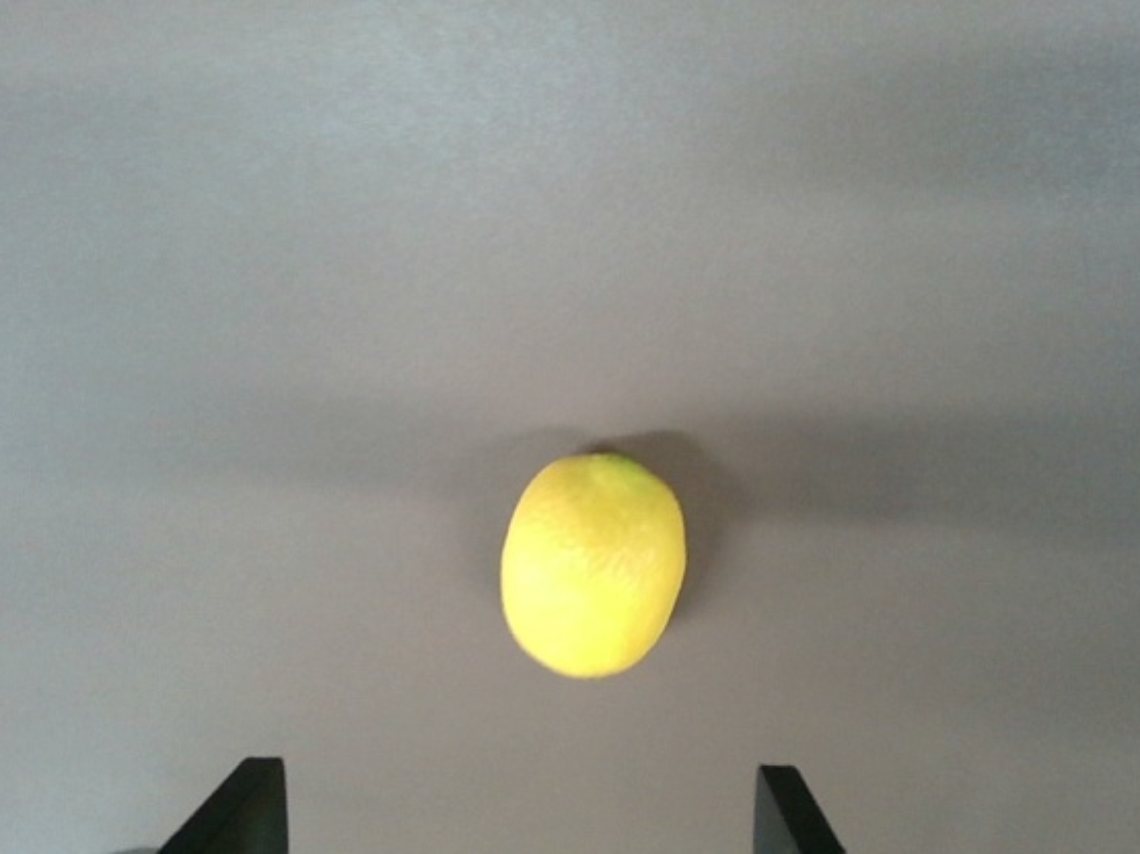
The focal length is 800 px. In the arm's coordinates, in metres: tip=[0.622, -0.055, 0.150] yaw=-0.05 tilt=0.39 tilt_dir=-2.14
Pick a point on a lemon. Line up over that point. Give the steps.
Lemon: pixel (595, 534)
Where the gripper would land: (598, 577)
Offset right in the image ≈ -0.002 m
Offset up in the image ≈ 0.013 m
Image right, in the arm's axes = (cos(yaw), sin(yaw)) = (cos(-0.05), sin(-0.05)) = (0.999, -0.050)
Image up, in the arm's axes = (-sin(yaw), cos(yaw)) = (0.050, 0.999)
Move = offset right · image right + offset up · image up = -0.002 · (0.999, -0.050) + 0.013 · (0.050, 0.999) = (-0.001, 0.013) m
Goal = tip + move = (0.622, -0.055) + (-0.001, 0.013) = (0.621, -0.042) m
Distance to move = √((-0.001)² + 0.013²) = 0.013 m
Lined up to begin with (within 0.02 m)? 0.013 < 0.02, so yes
